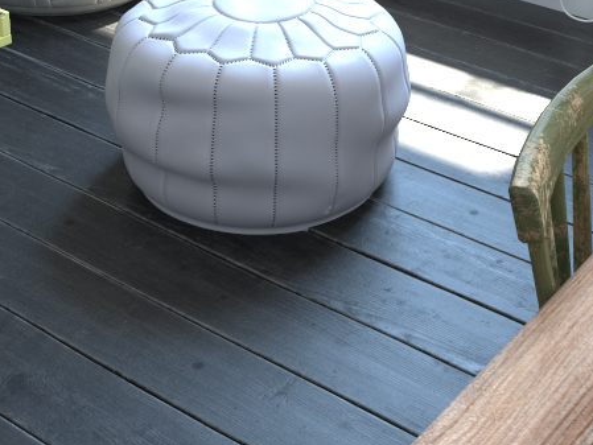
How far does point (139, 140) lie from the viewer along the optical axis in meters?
2.22

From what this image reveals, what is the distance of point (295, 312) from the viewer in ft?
6.83

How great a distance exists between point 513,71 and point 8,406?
1.59m

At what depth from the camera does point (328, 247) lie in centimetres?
225

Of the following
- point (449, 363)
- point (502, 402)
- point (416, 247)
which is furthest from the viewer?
point (416, 247)

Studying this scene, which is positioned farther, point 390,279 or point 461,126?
point 461,126

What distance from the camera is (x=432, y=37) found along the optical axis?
3099 millimetres

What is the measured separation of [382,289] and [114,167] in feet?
2.26

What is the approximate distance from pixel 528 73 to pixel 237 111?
42.8 inches

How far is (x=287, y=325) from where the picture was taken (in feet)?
6.72

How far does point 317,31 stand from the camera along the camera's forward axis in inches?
86.9

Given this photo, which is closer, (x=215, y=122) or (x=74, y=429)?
(x=74, y=429)

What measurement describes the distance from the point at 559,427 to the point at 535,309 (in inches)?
52.0

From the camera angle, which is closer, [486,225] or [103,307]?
[103,307]

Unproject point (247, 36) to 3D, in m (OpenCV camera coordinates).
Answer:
(-0.09, -0.35, 2.17)

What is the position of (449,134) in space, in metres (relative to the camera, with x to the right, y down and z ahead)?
(0.35, -0.20, 2.65)

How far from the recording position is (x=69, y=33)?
121 inches

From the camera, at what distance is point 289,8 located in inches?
88.9

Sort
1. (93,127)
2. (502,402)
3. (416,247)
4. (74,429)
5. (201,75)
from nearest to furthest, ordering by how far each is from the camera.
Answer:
(502,402), (74,429), (201,75), (416,247), (93,127)

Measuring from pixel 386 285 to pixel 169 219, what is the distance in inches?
18.3

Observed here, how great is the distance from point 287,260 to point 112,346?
38 centimetres

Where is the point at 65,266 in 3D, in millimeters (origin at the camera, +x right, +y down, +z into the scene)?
(-421, 75, 2191)

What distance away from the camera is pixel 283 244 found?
2258 millimetres
